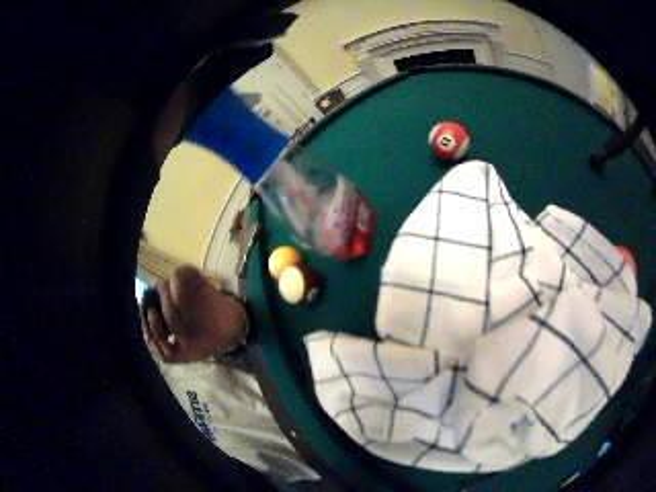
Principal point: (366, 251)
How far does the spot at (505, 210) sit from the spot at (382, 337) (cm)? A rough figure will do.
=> 17 centimetres
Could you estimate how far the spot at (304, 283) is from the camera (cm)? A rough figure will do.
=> 18 centimetres
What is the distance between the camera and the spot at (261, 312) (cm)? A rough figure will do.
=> 23 centimetres
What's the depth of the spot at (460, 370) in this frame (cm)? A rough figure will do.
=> 9 centimetres
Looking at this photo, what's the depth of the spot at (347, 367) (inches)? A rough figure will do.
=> 5 inches
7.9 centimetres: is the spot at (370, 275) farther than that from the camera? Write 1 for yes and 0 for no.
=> 1
